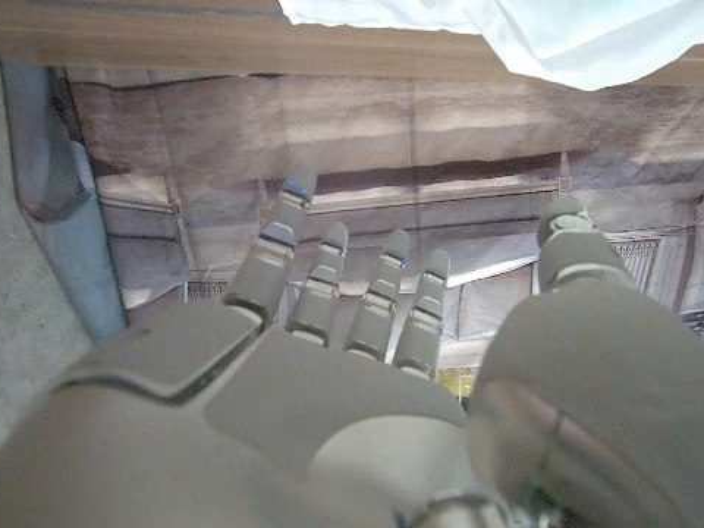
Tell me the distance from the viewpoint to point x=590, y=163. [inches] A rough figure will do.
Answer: I'd say 25 in.
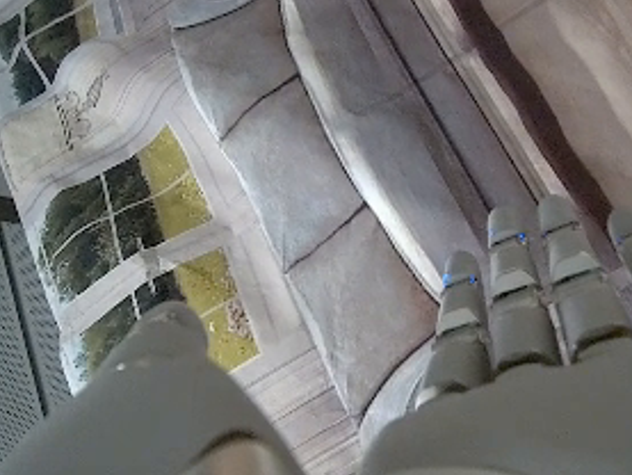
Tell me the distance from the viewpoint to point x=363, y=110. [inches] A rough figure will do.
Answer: I'd say 24 in.
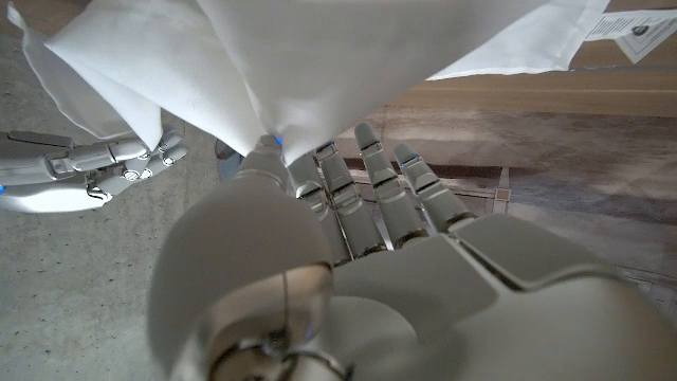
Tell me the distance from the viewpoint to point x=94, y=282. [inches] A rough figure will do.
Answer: I'd say 27 in.
